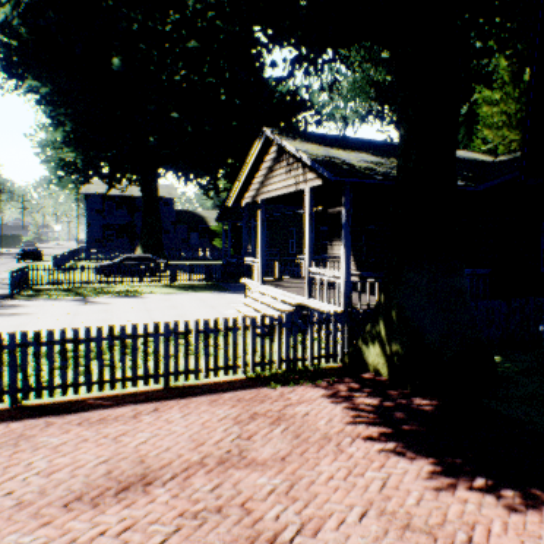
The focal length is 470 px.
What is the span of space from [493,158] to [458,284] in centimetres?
1147

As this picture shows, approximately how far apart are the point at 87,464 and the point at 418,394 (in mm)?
5564

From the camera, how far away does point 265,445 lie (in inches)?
270

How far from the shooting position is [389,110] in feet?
179

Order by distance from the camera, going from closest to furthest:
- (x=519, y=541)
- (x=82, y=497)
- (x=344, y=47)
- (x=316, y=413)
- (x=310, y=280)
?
(x=519, y=541), (x=82, y=497), (x=316, y=413), (x=344, y=47), (x=310, y=280)

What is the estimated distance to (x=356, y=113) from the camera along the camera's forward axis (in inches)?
2145

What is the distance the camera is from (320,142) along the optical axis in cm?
1495

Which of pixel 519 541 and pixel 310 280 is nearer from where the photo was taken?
pixel 519 541

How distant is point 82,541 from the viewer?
4971 millimetres

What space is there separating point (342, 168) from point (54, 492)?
8.78 metres

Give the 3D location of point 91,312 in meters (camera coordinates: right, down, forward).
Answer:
(-6.73, 1.48, 19.56)

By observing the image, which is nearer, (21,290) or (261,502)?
(261,502)

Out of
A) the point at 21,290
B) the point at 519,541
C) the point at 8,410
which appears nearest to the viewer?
the point at 519,541

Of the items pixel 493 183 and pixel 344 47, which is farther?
pixel 493 183

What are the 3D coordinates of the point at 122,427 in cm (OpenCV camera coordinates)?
(-222, 238, 779)

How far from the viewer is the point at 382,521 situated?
4862 millimetres

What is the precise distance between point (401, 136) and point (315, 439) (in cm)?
615

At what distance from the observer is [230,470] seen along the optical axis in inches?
244

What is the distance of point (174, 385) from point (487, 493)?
6377 mm

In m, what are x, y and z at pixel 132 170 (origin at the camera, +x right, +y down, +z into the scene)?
(-13.60, -10.52, 50.24)

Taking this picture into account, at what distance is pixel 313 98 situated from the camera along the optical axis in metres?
41.1

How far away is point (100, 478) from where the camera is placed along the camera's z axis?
6207mm

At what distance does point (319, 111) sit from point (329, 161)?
3217 cm
